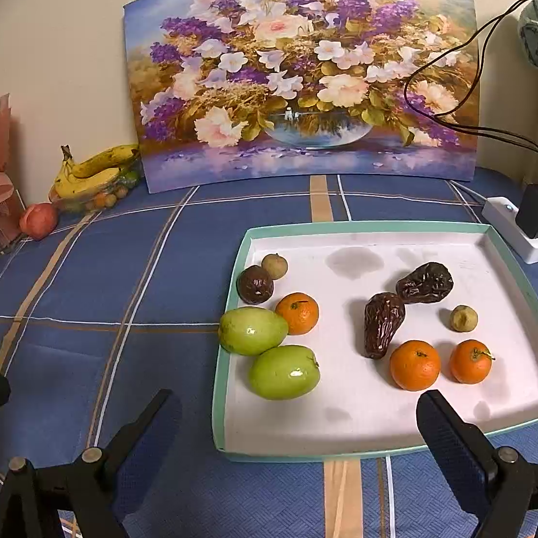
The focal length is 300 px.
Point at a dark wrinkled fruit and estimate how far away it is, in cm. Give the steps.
Location: (386, 311)
Opposite edges: (384, 355), (385, 293)
Apparent size = √((385 − 384)² + (355 − 293)²) = 62 px
Actual size ≈ 5.0 cm
Depth = focal length × actual size / apparent size = 300 × 5.0 / 62 = 24.2 cm
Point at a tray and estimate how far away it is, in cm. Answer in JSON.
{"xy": [356, 412], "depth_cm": 20.8}
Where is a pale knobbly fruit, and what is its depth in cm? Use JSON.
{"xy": [464, 318], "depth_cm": 22.9}
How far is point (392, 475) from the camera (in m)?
0.177
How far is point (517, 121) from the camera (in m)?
0.392
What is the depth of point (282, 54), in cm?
32.6
